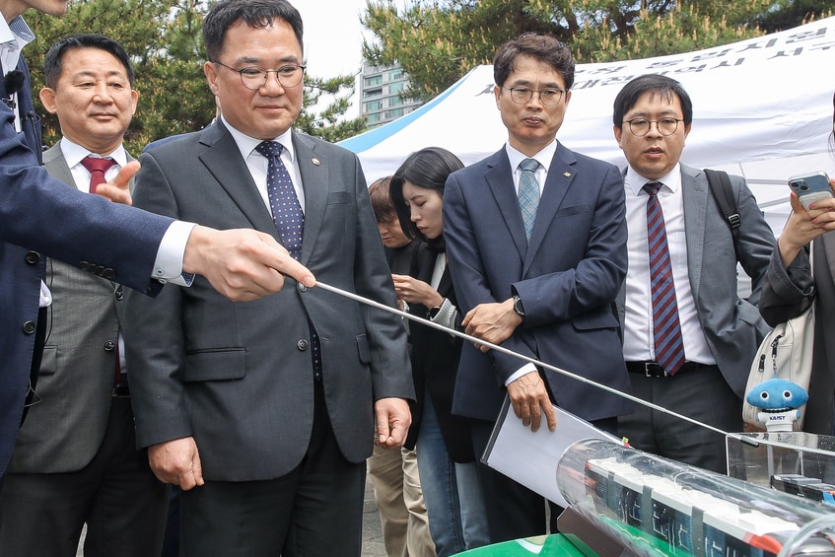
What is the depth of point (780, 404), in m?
2.039
